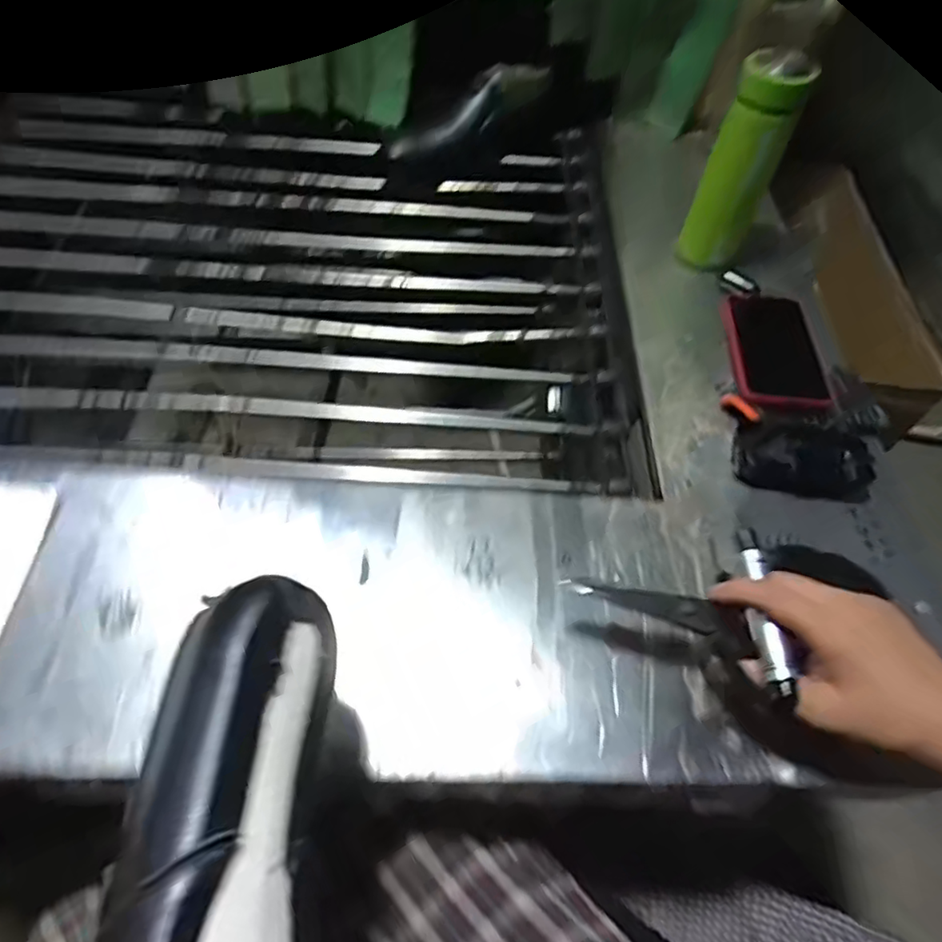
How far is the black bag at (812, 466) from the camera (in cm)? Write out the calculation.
Edges: (731, 450), (875, 469)
Real size parallel to the image plane ≈ 12.2 cm
Size in the image = sqrt((875 - 731)^2 + (469 - 450)^2) = 145 px
Focal length ≈ 630 px
Depth = focal length * real size / size in the image = 630 * 12.2 / 145 = 53.0 cm
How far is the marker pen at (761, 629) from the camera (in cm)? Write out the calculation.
Edges: (743, 529), (791, 699)
Real size parallel to the image plane ≈ 11.1 cm
Size in the image = sqrt((791 - 743)^2 + (699 - 529)^2) = 177 px
Depth = focal length * real size / size in the image = 630 * 11.1 / 177 = 39.5 cm
